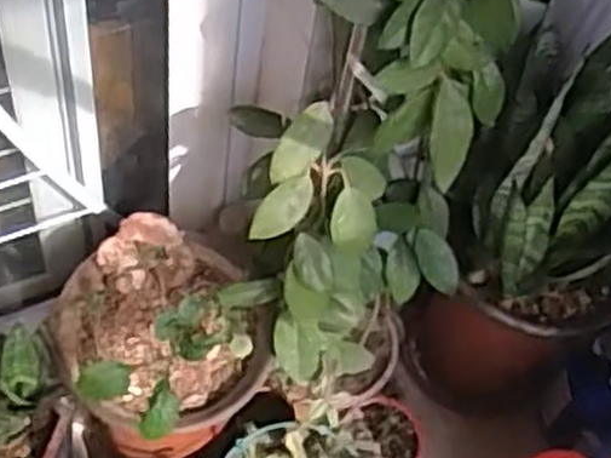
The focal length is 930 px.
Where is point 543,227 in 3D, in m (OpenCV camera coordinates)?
(0.246, -0.003, 0.974)

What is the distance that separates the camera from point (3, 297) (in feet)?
4.025

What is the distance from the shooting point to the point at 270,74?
3.225 ft

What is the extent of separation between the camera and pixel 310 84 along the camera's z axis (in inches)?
35.60

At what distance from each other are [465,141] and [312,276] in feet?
0.681

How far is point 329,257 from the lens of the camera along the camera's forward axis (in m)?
0.933

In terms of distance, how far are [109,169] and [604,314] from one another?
61.0 centimetres

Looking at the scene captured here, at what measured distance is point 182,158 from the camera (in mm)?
1103

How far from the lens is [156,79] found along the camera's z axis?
3.367 feet

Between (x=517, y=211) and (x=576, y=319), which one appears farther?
(x=576, y=319)

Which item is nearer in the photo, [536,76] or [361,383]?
[536,76]

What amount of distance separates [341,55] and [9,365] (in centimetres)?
48.4

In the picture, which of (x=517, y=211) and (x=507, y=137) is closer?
(x=517, y=211)

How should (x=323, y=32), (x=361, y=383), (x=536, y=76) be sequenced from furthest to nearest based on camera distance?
(x=361, y=383), (x=536, y=76), (x=323, y=32)

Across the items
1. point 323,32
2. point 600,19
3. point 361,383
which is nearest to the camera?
point 323,32

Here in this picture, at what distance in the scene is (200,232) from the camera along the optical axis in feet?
3.928

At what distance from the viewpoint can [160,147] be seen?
3.563 feet

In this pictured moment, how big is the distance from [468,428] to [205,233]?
1.495ft

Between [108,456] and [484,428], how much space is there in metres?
0.507

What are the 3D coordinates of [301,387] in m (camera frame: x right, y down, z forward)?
(-0.005, 0.191, 1.143)

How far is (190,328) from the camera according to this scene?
855 millimetres

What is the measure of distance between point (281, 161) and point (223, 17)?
0.192 meters

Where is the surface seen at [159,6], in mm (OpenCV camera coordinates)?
(-154, -234, 959)
